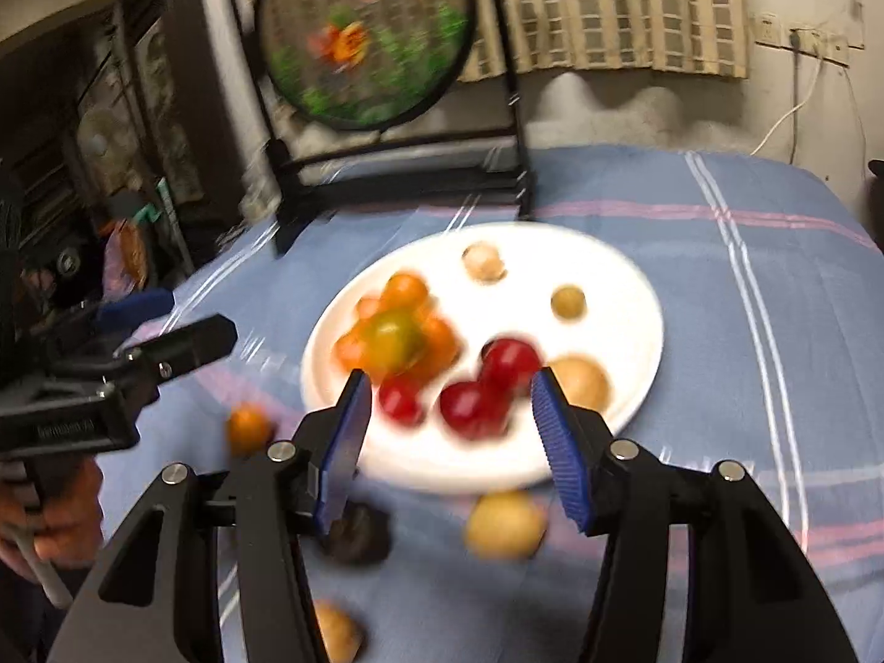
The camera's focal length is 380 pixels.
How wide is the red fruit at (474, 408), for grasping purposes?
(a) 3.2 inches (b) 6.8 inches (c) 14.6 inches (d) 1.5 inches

(d) 1.5 inches

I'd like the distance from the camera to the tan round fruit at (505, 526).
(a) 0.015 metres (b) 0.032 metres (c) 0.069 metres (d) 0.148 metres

(d) 0.148 metres

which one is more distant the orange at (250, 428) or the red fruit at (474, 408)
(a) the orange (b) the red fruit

(a) the orange

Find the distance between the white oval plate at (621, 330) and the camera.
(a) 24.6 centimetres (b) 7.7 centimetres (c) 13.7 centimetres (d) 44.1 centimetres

(a) 24.6 centimetres

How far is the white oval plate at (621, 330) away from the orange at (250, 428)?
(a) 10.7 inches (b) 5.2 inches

(a) 10.7 inches

